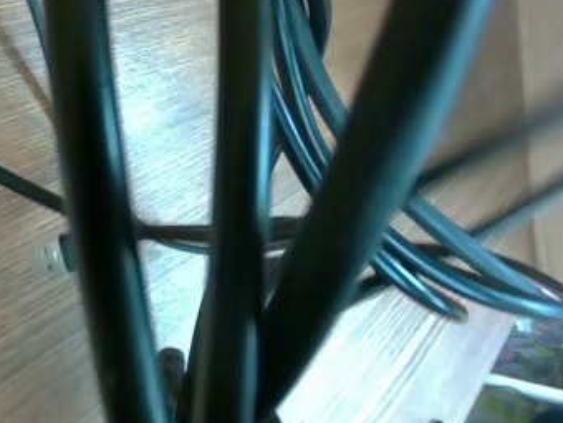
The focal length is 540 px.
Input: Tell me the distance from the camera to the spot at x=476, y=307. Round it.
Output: 66 centimeters.
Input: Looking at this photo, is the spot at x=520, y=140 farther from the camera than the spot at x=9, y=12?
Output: Yes.
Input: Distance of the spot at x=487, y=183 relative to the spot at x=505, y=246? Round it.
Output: 12 centimeters.
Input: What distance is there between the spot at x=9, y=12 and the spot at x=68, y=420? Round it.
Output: 18 centimeters.
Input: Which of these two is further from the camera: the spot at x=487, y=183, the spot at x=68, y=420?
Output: The spot at x=487, y=183.
